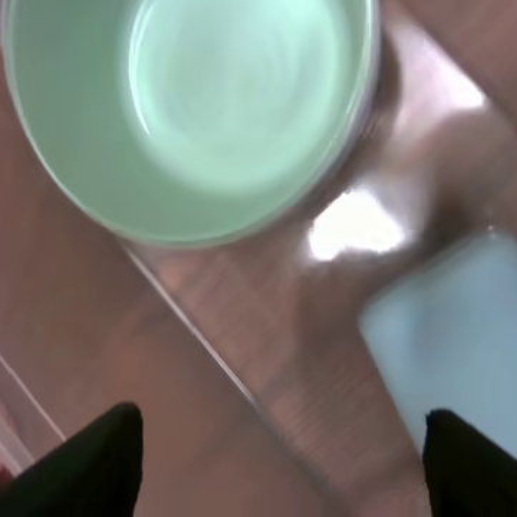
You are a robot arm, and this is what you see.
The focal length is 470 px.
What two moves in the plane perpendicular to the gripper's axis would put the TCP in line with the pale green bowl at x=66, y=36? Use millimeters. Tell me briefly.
Shift 80 millimeters to the left and 71 millimeters up.
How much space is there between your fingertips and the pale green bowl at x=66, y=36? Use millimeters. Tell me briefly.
160 millimeters.
